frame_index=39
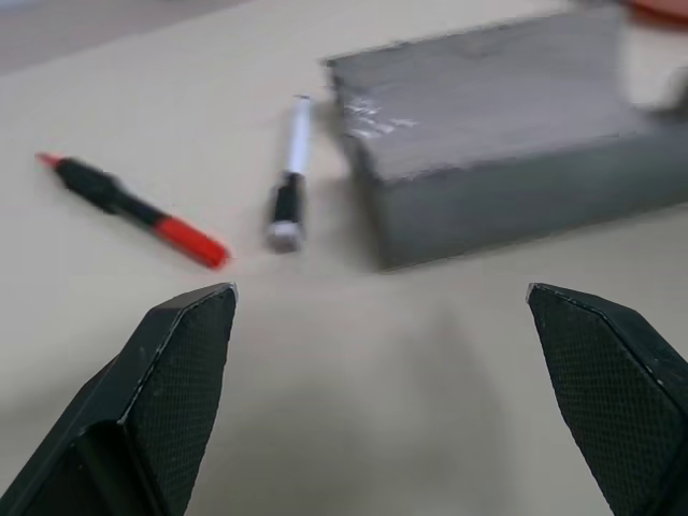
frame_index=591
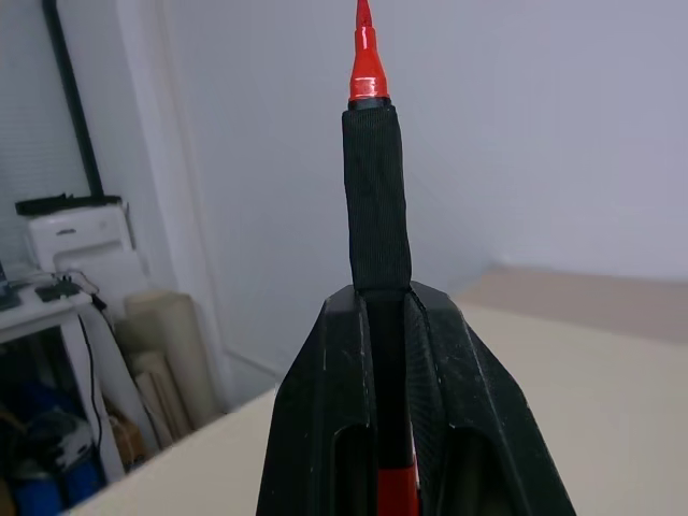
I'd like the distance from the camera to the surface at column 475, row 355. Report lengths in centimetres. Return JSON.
{"result_cm": 6.9}
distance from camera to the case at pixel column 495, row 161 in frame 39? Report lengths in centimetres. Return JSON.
{"result_cm": 14.4}
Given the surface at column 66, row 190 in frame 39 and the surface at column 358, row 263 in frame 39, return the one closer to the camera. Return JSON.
{"result": "surface at column 358, row 263 in frame 39"}
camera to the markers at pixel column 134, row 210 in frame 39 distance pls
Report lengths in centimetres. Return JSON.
{"result_cm": 19.2}
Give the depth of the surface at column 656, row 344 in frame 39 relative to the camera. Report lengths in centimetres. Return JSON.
{"result_cm": 6.7}
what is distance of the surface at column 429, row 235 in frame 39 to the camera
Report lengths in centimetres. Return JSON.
{"result_cm": 15.9}
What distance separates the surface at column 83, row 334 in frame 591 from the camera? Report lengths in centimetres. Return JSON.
{"result_cm": 101.7}
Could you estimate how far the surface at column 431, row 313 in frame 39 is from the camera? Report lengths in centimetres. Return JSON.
{"result_cm": 15.0}
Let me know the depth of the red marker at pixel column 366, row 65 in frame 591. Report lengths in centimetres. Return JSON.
{"result_cm": 10.0}
